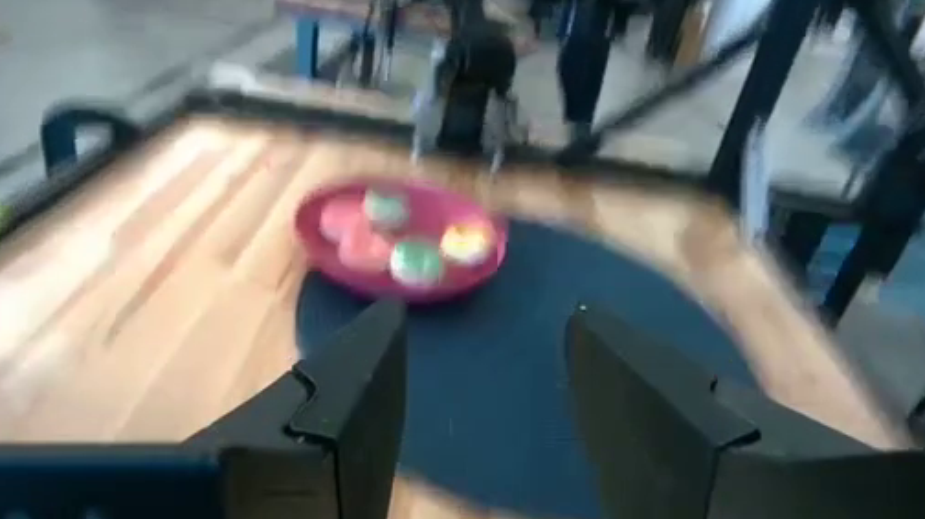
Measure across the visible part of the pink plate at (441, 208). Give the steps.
Real size ≈ 19.8 cm
Edge pixels: (296, 227), (504, 253)
Size in the image = √((504 - 296)² + (253 - 227)²) = 210 px
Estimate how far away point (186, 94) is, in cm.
83.7
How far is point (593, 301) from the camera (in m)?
0.567
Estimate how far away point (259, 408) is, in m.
0.064
